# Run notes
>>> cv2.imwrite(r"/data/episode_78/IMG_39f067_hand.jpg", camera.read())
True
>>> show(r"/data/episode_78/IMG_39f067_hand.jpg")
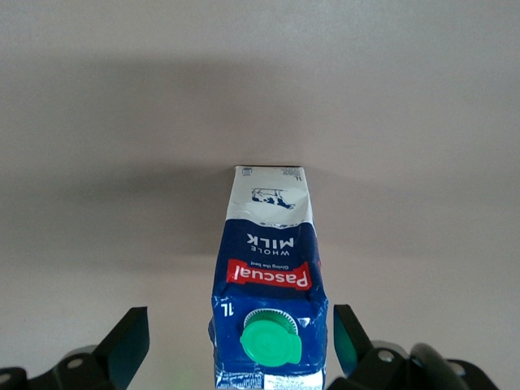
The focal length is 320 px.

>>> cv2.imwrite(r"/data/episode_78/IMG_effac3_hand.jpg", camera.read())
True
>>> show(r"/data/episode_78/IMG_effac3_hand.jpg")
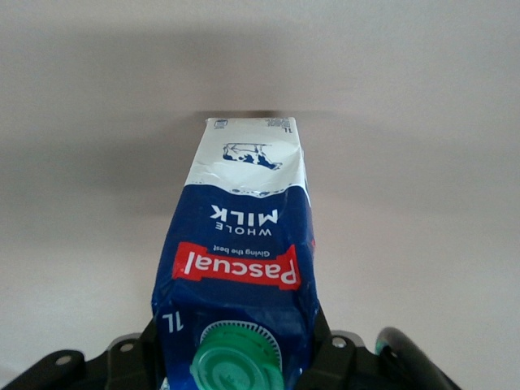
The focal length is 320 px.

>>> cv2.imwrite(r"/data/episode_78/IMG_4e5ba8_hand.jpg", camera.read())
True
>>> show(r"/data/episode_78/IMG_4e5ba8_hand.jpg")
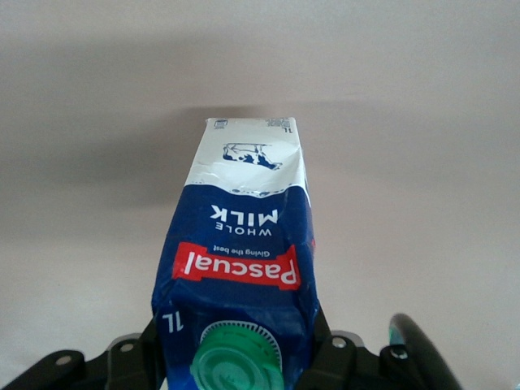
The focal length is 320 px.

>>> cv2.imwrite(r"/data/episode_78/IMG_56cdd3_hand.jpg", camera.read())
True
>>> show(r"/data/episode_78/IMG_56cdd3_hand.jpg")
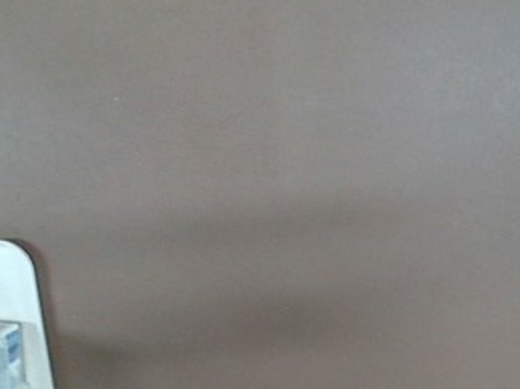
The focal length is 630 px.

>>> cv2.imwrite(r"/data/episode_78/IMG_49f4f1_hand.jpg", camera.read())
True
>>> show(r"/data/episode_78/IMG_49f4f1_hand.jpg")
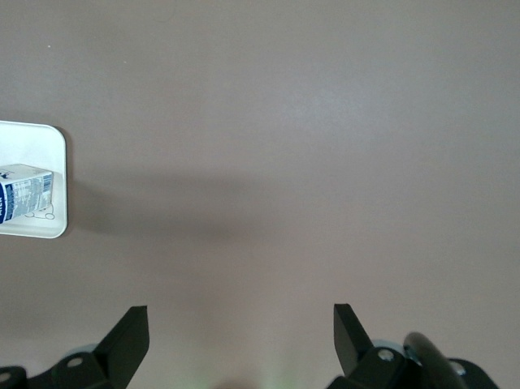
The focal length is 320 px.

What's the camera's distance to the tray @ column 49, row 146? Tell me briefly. The tray @ column 49, row 146 sits about 0.586 metres away.
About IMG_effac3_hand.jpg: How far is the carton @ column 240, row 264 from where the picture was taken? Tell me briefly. That's 0.133 metres.
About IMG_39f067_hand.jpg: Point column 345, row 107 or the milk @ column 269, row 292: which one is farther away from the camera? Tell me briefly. Point column 345, row 107 is the more distant one.
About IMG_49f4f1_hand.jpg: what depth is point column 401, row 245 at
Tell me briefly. Roughly 0.603 metres from the viewpoint.
